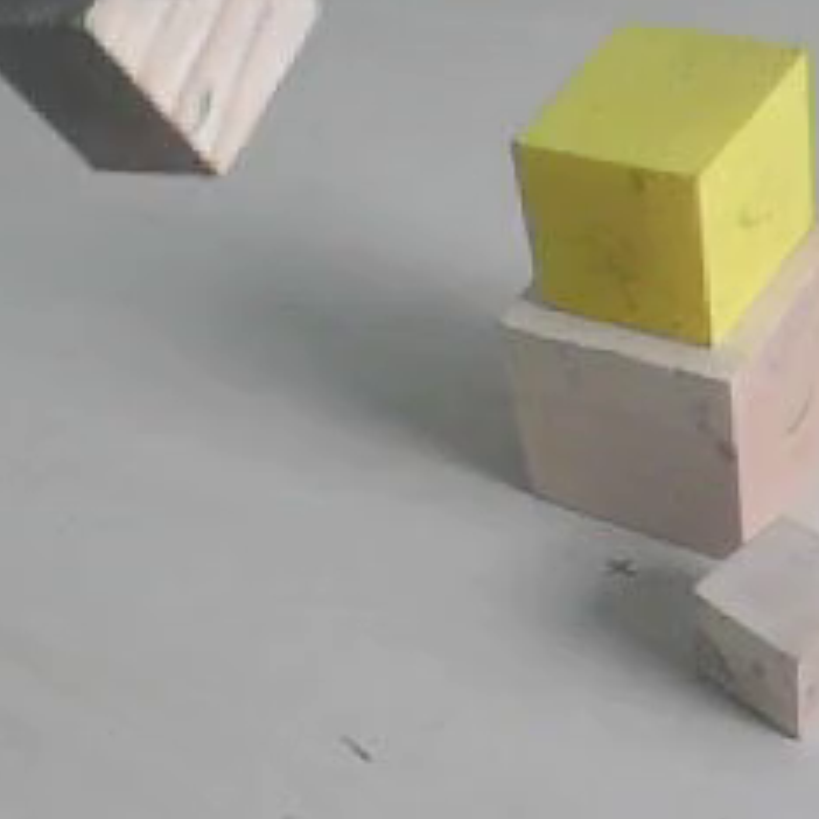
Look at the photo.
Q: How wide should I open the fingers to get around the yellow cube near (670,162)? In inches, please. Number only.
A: 3.4
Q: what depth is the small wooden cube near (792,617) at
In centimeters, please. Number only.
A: 48.3
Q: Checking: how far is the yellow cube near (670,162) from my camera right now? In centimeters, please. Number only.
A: 46.5
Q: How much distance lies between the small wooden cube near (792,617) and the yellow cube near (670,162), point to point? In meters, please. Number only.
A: 0.129
